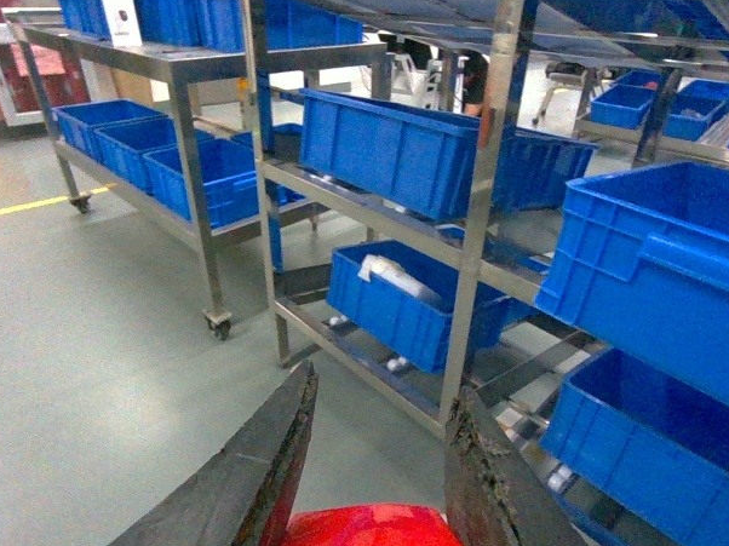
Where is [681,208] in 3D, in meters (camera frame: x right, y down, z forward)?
(0.542, -0.110, 0.830)

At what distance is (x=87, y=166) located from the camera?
202.6 centimetres

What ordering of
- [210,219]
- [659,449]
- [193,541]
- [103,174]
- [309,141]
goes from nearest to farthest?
[193,541]
[659,449]
[309,141]
[210,219]
[103,174]

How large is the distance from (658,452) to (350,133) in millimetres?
820

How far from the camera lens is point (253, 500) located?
0.220 ft

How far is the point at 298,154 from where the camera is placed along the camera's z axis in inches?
48.27

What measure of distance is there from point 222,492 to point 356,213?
92.8 cm

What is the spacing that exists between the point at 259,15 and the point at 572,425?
1049mm

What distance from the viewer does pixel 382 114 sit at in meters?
0.95

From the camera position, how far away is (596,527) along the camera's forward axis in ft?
2.67

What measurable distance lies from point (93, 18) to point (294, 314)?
1.38m

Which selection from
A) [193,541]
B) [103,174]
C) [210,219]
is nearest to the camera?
[193,541]

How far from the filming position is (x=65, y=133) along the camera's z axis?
2.18 meters

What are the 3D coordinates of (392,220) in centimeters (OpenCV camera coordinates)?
(5.2, -9.5, 91.0)

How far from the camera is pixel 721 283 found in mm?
435

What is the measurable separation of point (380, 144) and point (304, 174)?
22.5 cm

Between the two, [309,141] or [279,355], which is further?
[279,355]

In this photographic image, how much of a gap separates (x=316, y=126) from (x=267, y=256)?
39.0 cm

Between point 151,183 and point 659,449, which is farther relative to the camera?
point 151,183

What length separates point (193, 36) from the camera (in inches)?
63.32

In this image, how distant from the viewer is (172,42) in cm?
165.5

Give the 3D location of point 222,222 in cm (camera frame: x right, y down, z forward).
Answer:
(-43.8, -15.4, 150.4)

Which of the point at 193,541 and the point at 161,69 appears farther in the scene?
the point at 161,69
